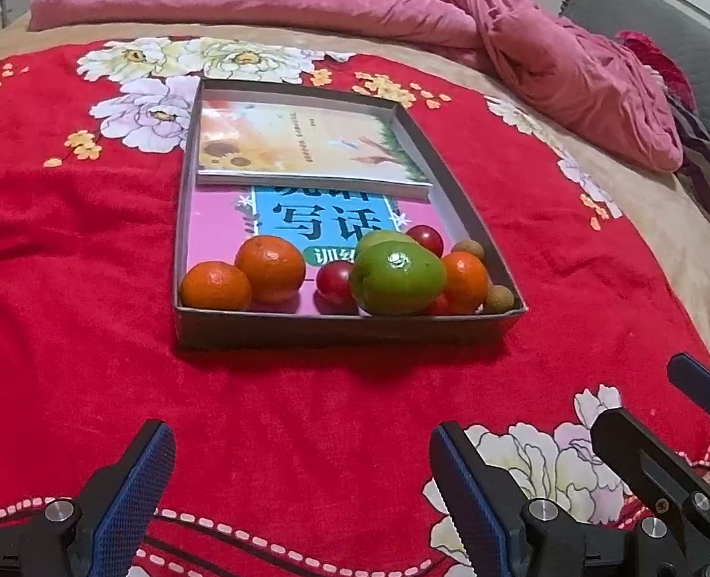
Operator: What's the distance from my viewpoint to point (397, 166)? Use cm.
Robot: About 37.2 centimeters
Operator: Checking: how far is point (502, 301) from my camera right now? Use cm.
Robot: About 26.9 centimeters
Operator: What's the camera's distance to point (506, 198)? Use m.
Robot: About 0.411 meters
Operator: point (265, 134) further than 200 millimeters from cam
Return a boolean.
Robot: True
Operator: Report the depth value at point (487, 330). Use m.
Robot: About 0.265 meters
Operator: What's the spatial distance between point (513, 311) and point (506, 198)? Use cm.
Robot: About 19.5 centimeters
